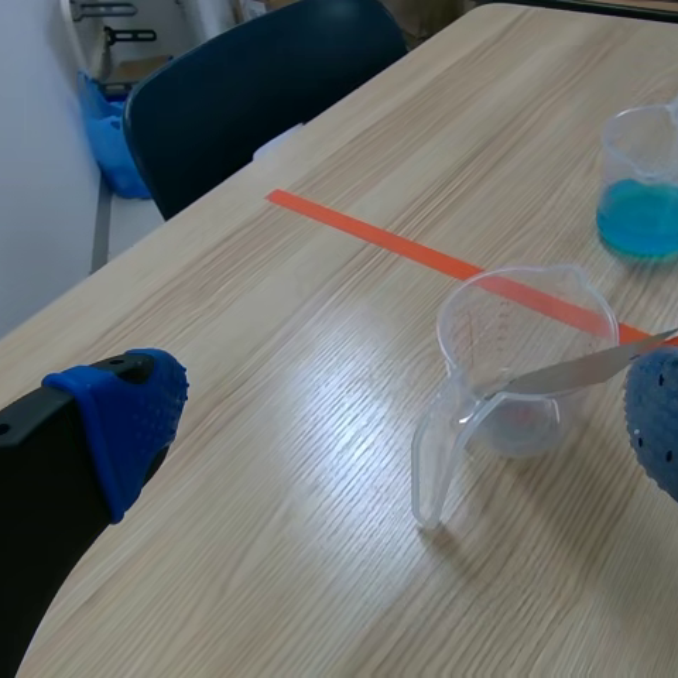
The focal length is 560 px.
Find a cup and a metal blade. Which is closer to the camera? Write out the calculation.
Cup: at (516, 321), depth ≈ 35.2 cm
Metal blade: at (588, 370), depth ≈ 26.1 cm
Comparison: 26.1 < 35.2
Closer to the camera: metal blade
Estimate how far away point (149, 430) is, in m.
0.10
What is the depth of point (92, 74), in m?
2.00
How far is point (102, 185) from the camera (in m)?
1.96
